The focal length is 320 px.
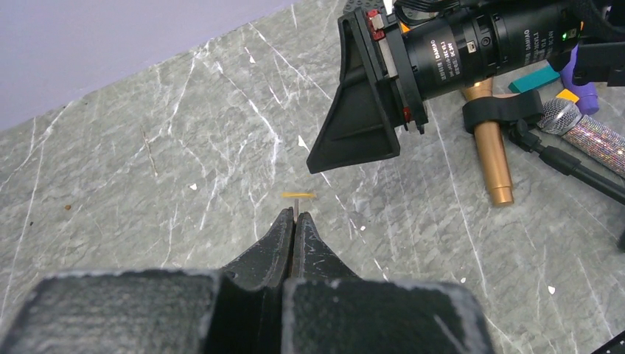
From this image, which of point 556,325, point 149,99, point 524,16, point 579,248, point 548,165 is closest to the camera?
point 524,16

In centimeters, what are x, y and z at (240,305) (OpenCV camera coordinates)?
(-1.0, 1.8, 4.4)

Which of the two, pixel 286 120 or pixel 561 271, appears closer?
pixel 561 271

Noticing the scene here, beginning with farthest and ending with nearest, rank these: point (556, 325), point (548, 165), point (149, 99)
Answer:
1. point (149, 99)
2. point (548, 165)
3. point (556, 325)

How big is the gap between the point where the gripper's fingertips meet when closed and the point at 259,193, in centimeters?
32.8

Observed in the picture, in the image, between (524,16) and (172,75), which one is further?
(172,75)

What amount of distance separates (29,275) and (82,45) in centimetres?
35.7

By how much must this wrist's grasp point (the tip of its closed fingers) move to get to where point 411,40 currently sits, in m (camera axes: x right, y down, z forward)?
(0.078, -0.118, 0.079)

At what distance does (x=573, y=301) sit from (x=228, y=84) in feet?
1.925

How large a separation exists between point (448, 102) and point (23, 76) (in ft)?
2.232

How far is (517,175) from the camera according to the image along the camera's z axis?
0.453 m

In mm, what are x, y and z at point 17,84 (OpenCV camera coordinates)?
(-474, -152, 507)

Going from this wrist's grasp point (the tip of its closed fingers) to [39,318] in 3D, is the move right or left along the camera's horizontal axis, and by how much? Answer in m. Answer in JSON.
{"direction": "left", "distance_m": 0.021}

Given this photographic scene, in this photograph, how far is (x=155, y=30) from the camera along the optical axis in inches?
21.23

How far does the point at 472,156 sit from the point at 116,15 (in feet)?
1.933

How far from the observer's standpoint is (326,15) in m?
0.603

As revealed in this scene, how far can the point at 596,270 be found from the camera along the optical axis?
1.308 feet

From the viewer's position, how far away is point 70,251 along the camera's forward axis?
0.455m

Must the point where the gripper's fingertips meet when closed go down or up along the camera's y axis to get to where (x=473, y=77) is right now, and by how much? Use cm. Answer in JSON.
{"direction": "up", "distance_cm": 9.0}

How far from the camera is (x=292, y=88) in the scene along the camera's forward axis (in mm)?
540

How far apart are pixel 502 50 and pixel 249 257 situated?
21.8 cm

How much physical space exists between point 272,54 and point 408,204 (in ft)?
1.164

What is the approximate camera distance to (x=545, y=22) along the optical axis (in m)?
0.200

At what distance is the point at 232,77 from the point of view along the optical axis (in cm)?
56.0

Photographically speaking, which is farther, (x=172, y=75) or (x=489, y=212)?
(x=172, y=75)

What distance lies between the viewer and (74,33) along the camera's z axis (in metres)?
0.486

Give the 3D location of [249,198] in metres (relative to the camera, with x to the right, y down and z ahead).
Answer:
(-0.091, 0.029, 0.468)
